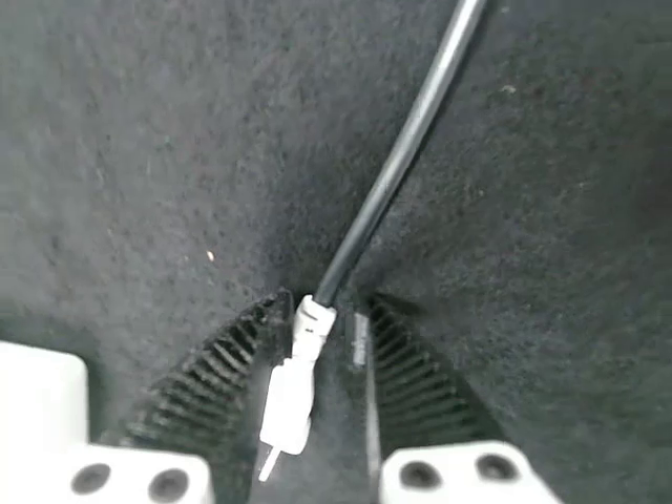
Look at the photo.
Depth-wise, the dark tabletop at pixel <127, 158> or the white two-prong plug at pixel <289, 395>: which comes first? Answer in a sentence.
Looking at the dark tabletop at pixel <127, 158> and the white two-prong plug at pixel <289, 395>, what sits nearer the lens is the dark tabletop.
